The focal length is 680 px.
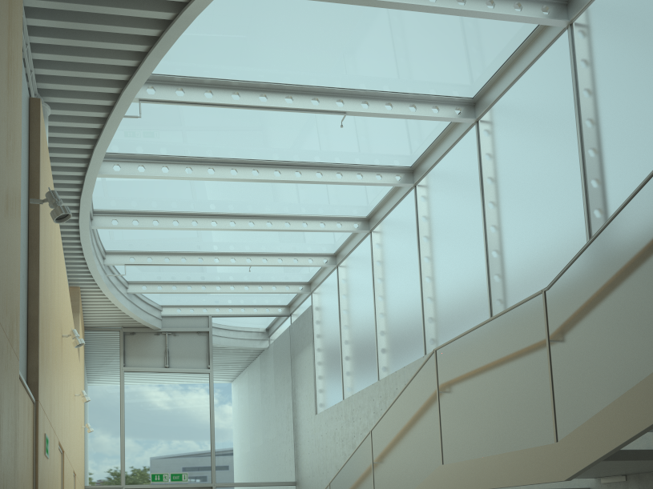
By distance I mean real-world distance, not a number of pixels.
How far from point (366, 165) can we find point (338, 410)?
15.6 feet

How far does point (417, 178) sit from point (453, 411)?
5455mm

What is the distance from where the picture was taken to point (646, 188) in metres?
3.90

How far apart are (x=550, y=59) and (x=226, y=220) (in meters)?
5.39

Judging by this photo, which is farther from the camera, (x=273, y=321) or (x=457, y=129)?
(x=273, y=321)

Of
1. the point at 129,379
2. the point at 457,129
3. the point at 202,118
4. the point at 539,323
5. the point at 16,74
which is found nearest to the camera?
the point at 16,74

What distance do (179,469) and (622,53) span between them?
1147cm

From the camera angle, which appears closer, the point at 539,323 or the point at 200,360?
the point at 539,323

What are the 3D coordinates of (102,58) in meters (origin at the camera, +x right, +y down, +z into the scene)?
(-1.96, -1.56, 6.59)

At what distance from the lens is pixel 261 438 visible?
15128 mm

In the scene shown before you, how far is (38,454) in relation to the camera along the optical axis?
405cm

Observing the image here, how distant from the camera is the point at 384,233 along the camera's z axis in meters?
11.5

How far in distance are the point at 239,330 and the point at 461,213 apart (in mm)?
8164

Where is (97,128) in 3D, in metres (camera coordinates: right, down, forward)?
(-2.42, -1.18, 7.73)

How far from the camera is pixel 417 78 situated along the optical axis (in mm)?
8451

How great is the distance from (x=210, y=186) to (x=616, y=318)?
730 cm

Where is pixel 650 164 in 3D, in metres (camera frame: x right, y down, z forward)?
(2.66, -0.60, 6.13)

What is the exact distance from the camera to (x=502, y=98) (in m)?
8.54

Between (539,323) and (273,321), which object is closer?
(539,323)

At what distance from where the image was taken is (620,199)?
21.0 feet

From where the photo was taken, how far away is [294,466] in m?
15.1

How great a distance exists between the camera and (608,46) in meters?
6.92

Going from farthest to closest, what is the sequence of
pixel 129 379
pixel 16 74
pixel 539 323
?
pixel 129 379
pixel 539 323
pixel 16 74
